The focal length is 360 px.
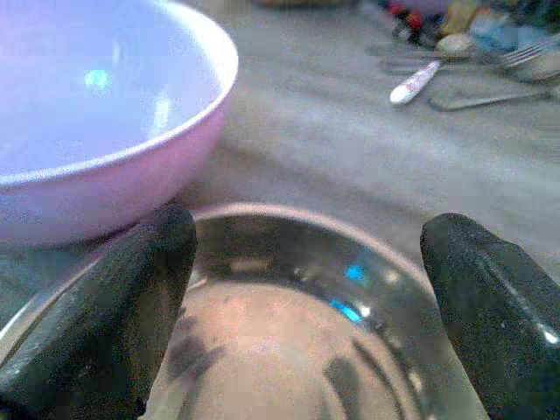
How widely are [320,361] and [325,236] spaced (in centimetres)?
4.5

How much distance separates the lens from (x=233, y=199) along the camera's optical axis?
0.168 meters

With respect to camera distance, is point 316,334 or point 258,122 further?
point 258,122

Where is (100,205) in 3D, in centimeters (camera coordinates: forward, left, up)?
(10.5, 5.4, 0.0)

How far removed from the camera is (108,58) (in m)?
0.179

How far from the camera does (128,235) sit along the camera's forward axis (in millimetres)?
77

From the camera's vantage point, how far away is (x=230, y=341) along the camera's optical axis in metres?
0.124

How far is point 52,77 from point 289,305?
0.160m

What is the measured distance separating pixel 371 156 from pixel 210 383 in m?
0.147

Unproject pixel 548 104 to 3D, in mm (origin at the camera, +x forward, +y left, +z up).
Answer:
(282, -215, 81)

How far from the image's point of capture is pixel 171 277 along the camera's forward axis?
0.079 meters

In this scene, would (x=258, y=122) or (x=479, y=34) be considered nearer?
(x=258, y=122)

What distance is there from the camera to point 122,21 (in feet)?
0.572

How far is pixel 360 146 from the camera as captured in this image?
0.211 meters

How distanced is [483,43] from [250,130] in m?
0.277

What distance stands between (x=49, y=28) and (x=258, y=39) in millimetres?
167

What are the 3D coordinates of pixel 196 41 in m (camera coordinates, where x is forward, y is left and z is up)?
(0.159, 0.038, 0.074)

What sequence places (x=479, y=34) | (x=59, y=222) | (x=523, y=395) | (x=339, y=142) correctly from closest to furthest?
(x=523, y=395) → (x=59, y=222) → (x=339, y=142) → (x=479, y=34)

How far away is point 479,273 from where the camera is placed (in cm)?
7.0

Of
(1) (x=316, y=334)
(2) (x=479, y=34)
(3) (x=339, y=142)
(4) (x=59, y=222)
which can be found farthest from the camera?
(2) (x=479, y=34)

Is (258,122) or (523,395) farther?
(258,122)

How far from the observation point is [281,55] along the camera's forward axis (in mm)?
283

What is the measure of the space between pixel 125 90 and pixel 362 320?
0.158 meters
